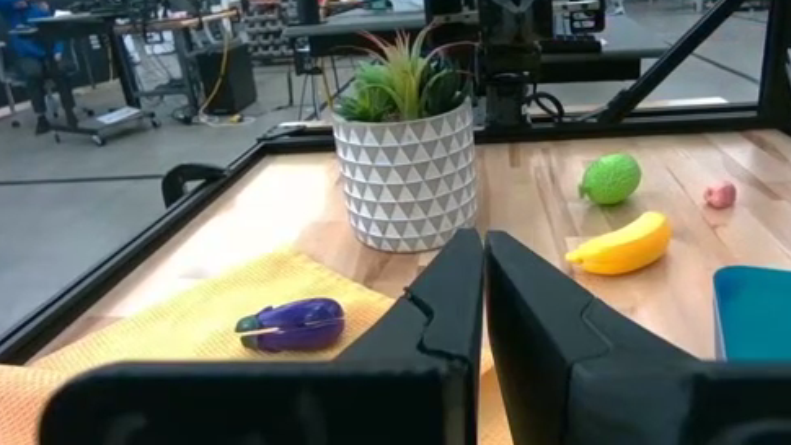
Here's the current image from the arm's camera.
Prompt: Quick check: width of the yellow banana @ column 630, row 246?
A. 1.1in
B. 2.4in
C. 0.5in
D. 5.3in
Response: A.

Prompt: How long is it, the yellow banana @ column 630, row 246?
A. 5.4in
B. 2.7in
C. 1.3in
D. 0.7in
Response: B.

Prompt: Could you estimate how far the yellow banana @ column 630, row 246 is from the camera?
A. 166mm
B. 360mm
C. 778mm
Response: B.

